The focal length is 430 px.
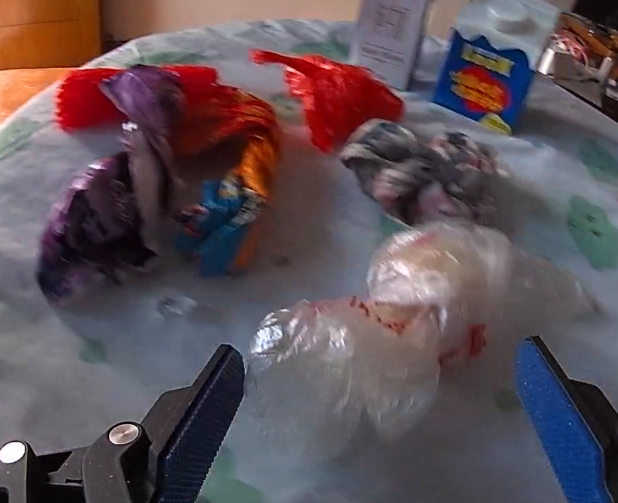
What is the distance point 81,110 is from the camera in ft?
0.765

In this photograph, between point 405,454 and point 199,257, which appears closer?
point 405,454

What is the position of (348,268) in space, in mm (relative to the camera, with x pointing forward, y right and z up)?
(191, 18, -8)

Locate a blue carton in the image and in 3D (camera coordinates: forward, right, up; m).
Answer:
(491, 65), at (0.283, 0.136, 0.143)

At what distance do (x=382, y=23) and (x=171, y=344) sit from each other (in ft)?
0.942

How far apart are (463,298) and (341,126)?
0.149 m

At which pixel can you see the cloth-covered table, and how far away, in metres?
(601,237), 0.222 metres

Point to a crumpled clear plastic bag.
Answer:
[381, 327]

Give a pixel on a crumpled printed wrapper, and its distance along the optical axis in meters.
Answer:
(422, 168), 0.208 meters

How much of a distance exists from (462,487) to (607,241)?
19.0cm

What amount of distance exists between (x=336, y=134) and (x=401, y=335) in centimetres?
16.2

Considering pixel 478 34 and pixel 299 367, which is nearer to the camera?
pixel 299 367

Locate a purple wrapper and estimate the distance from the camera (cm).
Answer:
(104, 211), 14.9 cm

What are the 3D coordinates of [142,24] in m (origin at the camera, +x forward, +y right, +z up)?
(1.616, -0.782, 0.987)

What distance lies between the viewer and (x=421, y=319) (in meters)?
0.124

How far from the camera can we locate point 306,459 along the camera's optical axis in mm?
127

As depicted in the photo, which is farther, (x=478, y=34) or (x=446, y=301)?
(x=478, y=34)

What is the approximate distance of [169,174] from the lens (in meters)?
0.194

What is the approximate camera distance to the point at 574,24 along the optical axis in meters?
1.185

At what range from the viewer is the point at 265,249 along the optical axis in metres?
0.195

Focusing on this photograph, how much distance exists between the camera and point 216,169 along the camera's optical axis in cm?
23.4

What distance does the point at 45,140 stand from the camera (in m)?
0.226
